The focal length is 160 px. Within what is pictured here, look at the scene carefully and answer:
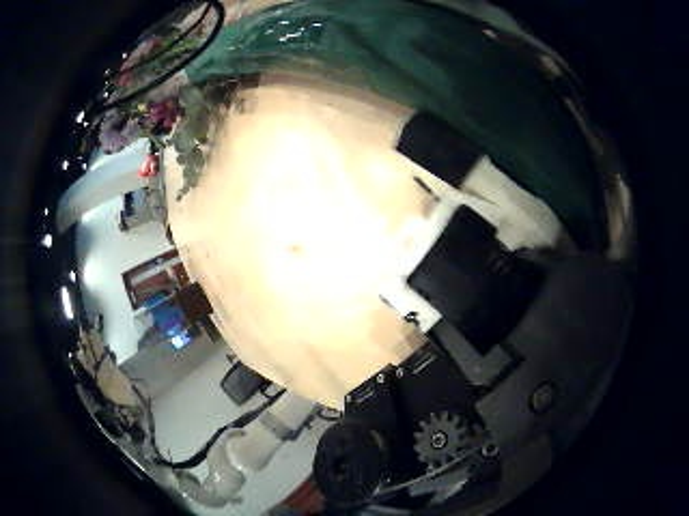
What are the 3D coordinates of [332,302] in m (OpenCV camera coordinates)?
(-0.004, 0.033, 0.107)

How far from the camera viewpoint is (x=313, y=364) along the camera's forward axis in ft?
0.54

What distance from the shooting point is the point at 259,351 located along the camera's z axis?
0.28 meters

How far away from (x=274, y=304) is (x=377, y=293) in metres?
0.11

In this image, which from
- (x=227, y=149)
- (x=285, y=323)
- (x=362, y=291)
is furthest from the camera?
(x=285, y=323)

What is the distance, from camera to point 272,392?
167.3cm

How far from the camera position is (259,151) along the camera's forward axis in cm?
9.4

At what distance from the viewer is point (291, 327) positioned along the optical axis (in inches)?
6.02

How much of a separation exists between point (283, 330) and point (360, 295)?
0.12 metres

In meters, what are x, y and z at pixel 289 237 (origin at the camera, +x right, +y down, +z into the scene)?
(-0.033, -0.011, 0.106)

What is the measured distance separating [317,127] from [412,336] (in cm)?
12.6

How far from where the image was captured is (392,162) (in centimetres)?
6.0

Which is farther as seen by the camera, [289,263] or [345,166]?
[289,263]

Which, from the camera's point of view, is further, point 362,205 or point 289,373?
point 289,373

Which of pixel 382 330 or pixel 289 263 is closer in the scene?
pixel 382 330

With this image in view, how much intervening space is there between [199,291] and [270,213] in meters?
0.50

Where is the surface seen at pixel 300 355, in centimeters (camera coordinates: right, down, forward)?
(-4.7, 12.3, 17.3)

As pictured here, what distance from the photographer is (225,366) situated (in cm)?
189.1

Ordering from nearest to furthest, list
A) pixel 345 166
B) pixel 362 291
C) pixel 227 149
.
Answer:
1. pixel 345 166
2. pixel 362 291
3. pixel 227 149

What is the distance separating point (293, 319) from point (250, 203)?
0.360 ft

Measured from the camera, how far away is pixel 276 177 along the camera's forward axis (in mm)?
93

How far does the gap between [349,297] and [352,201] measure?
57mm

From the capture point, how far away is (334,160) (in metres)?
0.07
